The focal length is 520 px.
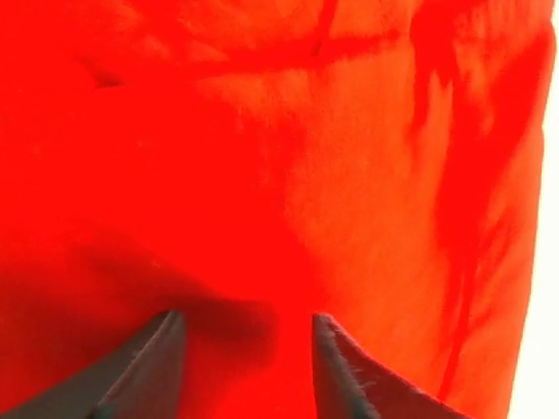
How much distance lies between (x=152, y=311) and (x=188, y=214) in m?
0.028

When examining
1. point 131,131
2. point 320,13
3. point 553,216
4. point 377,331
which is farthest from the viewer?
point 553,216

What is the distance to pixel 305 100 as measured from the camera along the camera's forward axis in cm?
14.5

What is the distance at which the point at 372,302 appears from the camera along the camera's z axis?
16.6 centimetres

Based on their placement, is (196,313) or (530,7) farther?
(530,7)

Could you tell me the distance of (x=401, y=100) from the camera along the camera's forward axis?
0.166 m

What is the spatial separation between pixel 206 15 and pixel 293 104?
32mm

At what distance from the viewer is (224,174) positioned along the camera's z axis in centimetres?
13.7

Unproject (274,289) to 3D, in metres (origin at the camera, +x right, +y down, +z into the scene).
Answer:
(-0.001, 0.023, 0.149)

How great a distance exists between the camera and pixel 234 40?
0.458ft

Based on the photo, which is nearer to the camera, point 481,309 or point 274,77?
point 274,77

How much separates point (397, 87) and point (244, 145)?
0.057m

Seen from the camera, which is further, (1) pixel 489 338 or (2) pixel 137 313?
(1) pixel 489 338

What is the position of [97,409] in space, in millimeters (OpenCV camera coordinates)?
(-28, 31, 78)

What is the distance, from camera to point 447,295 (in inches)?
7.25

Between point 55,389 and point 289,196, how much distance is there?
79mm

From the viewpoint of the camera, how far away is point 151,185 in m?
0.131

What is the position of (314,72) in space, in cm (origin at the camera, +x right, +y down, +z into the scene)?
(1.0, -3.8, 14.8)

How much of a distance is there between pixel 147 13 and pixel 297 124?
47 millimetres

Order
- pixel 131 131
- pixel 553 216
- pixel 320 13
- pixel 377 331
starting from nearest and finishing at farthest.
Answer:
pixel 131 131 < pixel 320 13 < pixel 377 331 < pixel 553 216

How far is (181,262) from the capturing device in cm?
13.7

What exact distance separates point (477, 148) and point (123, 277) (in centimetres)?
12.7

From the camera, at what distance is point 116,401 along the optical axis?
8.4 centimetres
